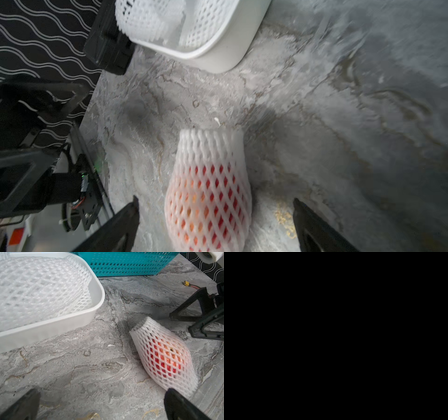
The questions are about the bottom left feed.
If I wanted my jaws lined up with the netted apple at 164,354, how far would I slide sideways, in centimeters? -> Laterally, the netted apple at 164,354 lies away from the gripper tips by 9.6 cm to the right.
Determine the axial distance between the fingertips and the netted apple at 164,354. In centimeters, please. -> Along the tool axis, the netted apple at 164,354 sits beyond the tool tip by 9.8 cm.
